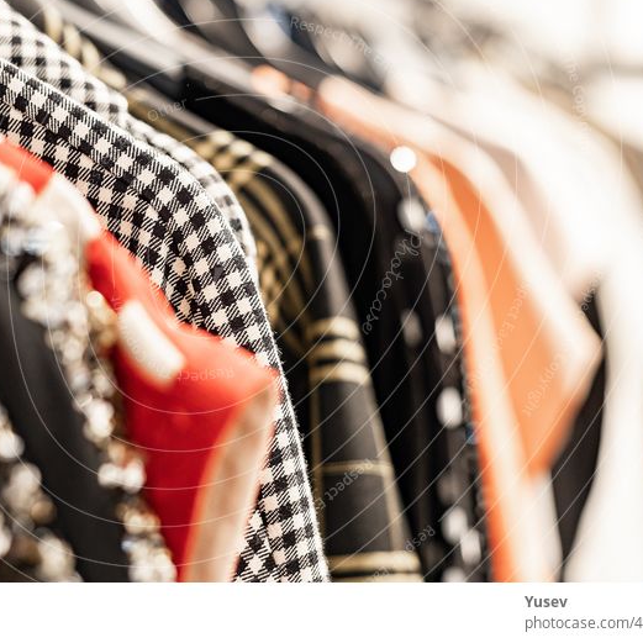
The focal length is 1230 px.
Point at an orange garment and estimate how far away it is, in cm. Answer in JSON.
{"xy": [490, 399], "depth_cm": 88.4}
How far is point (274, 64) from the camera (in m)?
0.911
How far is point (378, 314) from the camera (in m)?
0.858
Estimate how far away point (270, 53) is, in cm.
91.6
